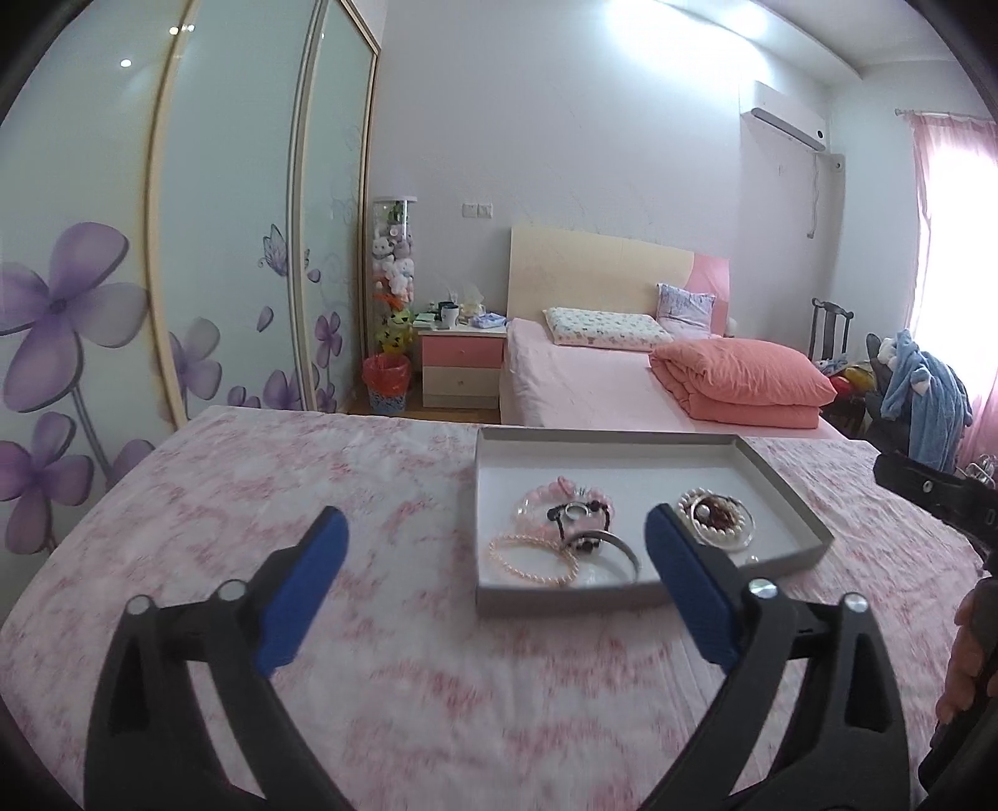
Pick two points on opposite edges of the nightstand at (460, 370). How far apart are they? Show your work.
True size ≈ 46.6 cm
Opposite edges: (460, 408), (462, 325)
Apparent size = √((462 - 460)² + (408 - 325)²) = 83 px
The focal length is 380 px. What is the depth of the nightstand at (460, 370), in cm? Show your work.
Distance from the camera = focal length · true size / apparent size = 380 · 46.6 / 83 = 213.3 cm
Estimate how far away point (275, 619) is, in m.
0.062
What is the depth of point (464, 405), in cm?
215.5
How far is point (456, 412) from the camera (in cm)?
212.9
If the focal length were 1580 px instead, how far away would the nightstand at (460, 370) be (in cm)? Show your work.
Distance from the camera = focal length · true size / apparent size = 1580 · 46.6 / 83 = 887.1 cm
